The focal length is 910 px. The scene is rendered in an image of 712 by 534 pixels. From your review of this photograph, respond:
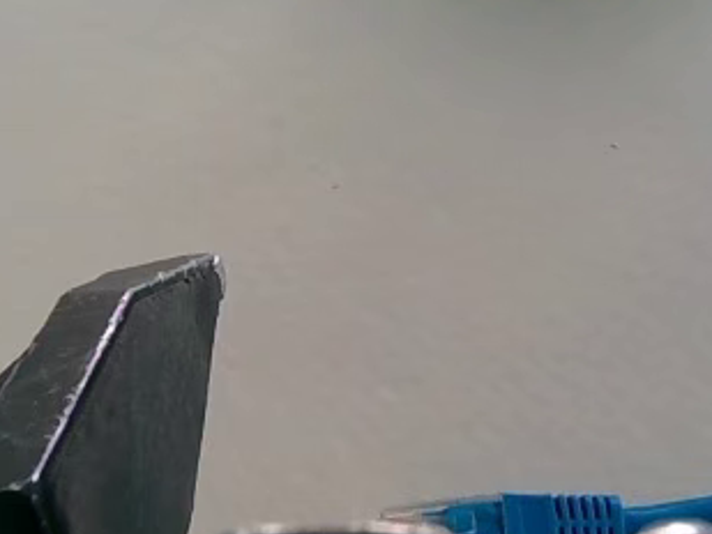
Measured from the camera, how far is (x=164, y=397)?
82 mm

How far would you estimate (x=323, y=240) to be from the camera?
0.20 metres

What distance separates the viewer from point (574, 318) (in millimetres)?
175

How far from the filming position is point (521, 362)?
171mm

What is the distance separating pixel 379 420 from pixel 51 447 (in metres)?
0.11

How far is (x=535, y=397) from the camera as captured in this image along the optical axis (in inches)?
6.54

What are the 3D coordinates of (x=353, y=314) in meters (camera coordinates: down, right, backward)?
(0.010, 0.000, -0.185)

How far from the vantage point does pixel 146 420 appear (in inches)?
3.05

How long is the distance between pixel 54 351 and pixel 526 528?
0.09 metres

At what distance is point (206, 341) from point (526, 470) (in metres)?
0.08

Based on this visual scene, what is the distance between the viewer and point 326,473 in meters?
0.16

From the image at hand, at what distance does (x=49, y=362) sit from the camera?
71 millimetres

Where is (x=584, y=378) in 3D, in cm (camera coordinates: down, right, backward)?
(2.1, 4.2, -16.7)

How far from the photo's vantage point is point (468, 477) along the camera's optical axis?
0.16 m

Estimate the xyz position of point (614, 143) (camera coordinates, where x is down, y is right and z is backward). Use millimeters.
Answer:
(-28, 58, -202)
